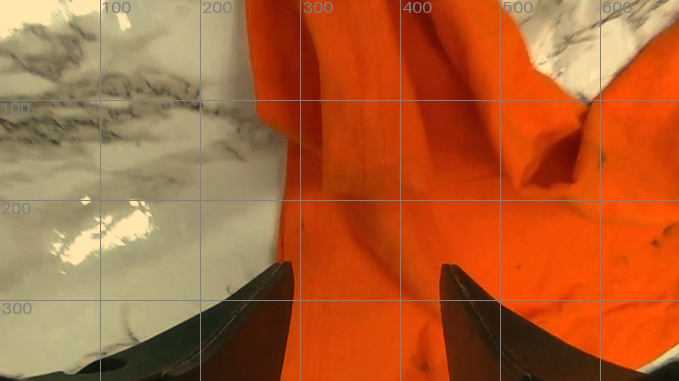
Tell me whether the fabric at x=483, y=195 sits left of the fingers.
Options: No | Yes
No
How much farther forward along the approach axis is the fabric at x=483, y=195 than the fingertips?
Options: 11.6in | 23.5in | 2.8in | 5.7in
2.8in
